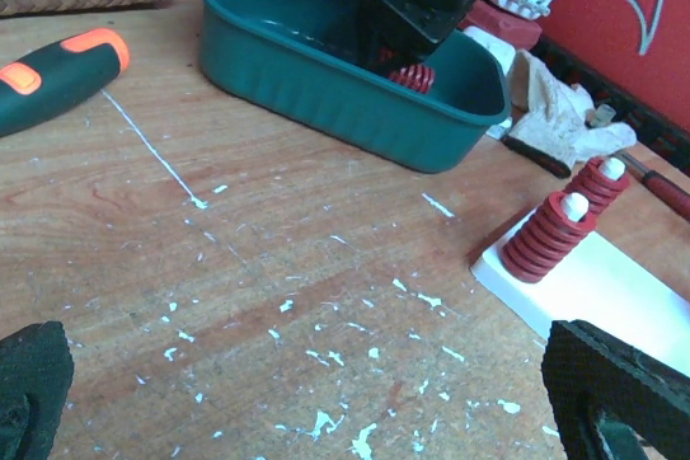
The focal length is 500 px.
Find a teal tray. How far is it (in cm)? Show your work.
Position in the image: (277, 37)
Opposite edges: (204, 2), (490, 124)
Size in the image = sqrt((490 - 204)^2 + (124 - 2)^2) = 311 px
Actual size ≈ 20.8 cm
Depth = focal length * actual size / size in the image = 500 * 20.8 / 311 = 33.4 cm
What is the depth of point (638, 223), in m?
0.431
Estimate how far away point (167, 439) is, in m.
0.188
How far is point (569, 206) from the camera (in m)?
0.273
